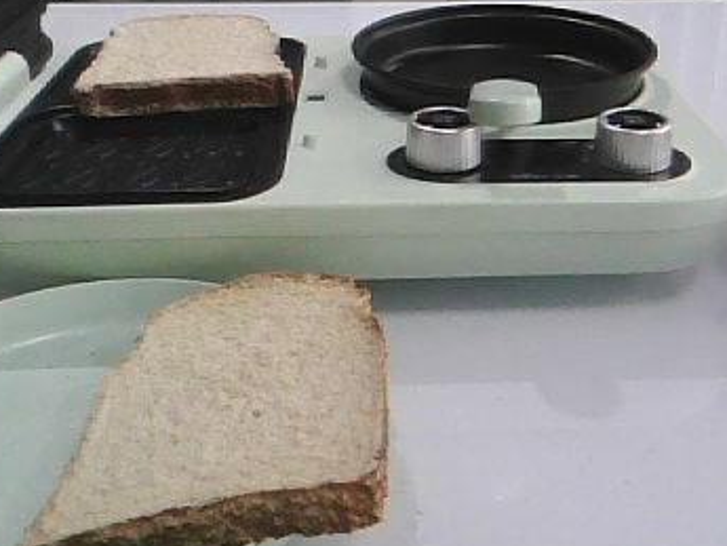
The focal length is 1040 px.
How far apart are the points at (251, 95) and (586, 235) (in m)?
0.195
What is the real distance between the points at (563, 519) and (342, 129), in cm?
23.3
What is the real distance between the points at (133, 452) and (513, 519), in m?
0.126
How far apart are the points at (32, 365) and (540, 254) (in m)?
0.211
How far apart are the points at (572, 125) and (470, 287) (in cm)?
9.4
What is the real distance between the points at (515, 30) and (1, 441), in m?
0.392
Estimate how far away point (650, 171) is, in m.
0.445
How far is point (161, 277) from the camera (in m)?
0.433
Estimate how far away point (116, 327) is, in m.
0.433
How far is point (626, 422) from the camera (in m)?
0.389
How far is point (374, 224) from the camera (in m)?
0.427
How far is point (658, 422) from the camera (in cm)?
38.9
